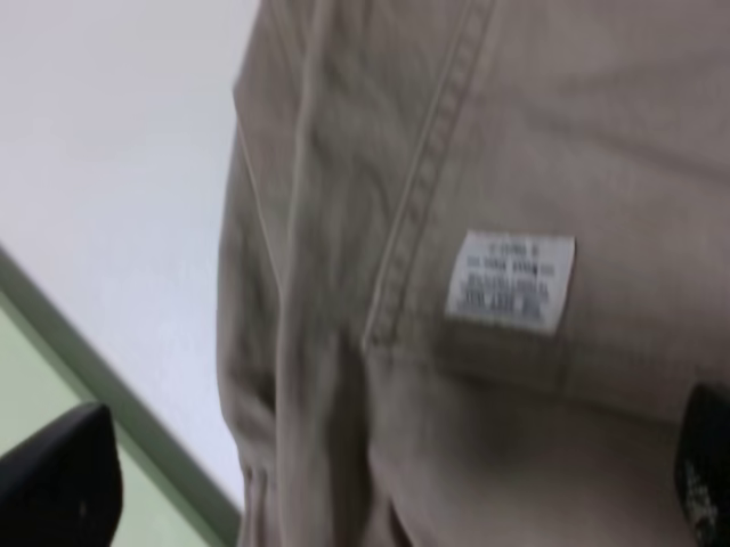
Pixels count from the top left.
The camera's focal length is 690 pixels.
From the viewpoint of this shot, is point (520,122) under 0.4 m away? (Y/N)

Y.

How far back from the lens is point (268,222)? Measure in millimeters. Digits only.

230

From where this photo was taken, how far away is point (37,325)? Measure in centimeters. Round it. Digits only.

27

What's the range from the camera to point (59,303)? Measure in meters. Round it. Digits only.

0.27

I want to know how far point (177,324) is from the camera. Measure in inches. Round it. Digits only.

10

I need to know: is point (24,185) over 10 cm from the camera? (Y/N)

Y.

